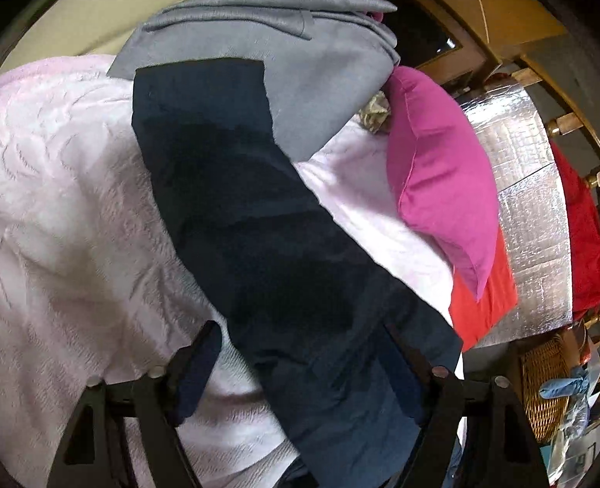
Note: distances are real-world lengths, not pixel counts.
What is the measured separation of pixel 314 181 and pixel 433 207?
14.8cm

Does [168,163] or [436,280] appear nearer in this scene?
[168,163]

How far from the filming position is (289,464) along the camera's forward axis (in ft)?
0.325

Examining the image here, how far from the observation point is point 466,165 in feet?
0.823

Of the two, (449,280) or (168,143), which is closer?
(168,143)

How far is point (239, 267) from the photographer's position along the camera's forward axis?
0.122 meters

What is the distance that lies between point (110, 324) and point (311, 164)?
0.921 feet

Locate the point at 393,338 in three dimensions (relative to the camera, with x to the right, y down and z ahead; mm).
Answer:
(40, 40, 90)

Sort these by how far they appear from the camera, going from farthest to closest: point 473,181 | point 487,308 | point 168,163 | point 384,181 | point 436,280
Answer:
1. point 487,308
2. point 436,280
3. point 384,181
4. point 473,181
5. point 168,163

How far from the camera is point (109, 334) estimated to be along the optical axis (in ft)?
0.267

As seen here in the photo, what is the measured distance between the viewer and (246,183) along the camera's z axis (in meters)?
0.143

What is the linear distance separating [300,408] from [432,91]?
417mm

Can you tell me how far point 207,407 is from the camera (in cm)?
9.5

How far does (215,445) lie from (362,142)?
39.4 cm

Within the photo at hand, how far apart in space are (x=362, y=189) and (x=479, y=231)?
202 millimetres

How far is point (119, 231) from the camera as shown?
105mm

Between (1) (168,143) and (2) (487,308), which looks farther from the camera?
(2) (487,308)

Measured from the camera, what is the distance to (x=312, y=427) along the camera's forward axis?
0.341 feet

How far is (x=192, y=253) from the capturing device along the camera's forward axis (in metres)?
0.124

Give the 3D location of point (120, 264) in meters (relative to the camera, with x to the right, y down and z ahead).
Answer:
(-0.095, 0.009, 0.099)

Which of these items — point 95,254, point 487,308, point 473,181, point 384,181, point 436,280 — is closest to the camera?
point 95,254

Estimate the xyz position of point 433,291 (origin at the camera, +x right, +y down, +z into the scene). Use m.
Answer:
(0.262, 0.088, 0.404)

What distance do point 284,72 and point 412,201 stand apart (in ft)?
0.683
